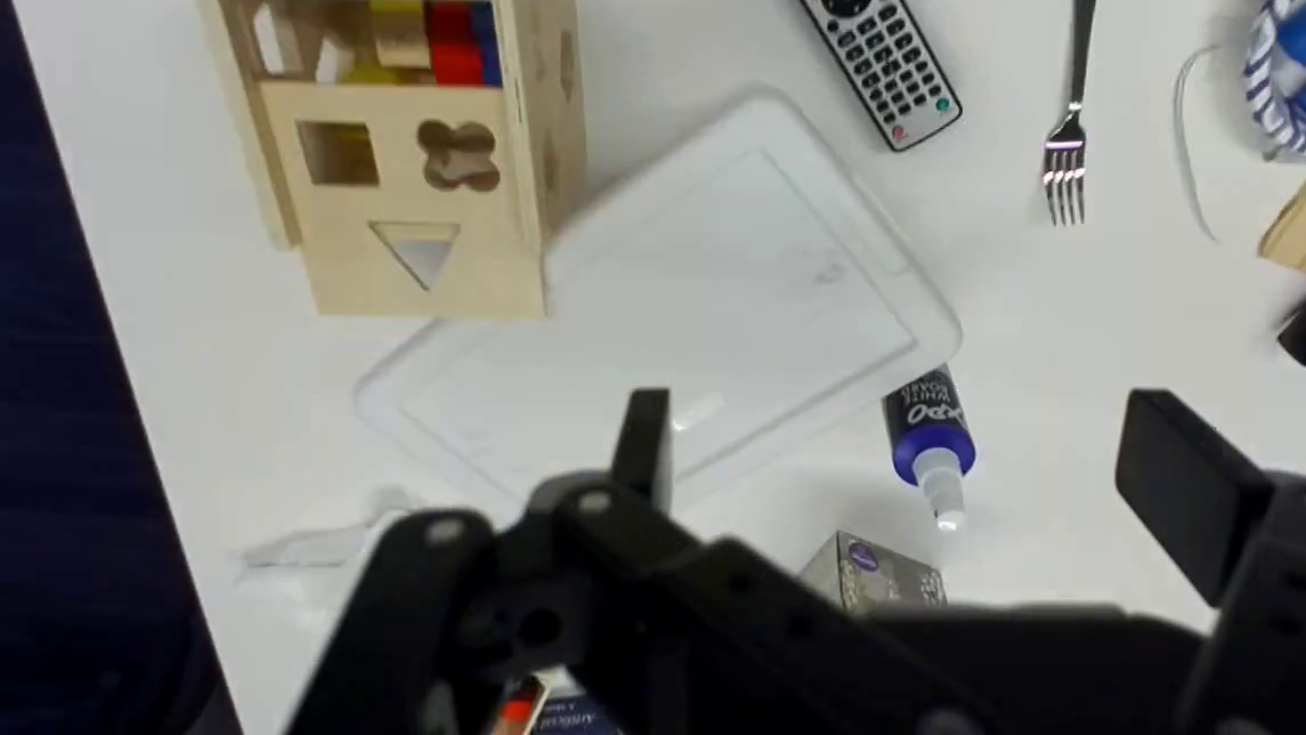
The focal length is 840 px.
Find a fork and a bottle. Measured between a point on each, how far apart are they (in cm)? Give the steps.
Fork: pixel (1072, 145), depth ≈ 54.5 cm
Bottle: pixel (930, 436), depth ≈ 51.9 cm
Difference across the image ≈ 21.1 cm
Depth difference = 54.5 - 51.9 = 2.6 cm
Total distance = √(difference across the image² + depth difference²) = √(21.1² + 2.6²) = 21.3 cm
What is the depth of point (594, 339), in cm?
49.9
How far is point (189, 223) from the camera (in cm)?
56.8
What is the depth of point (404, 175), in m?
0.426
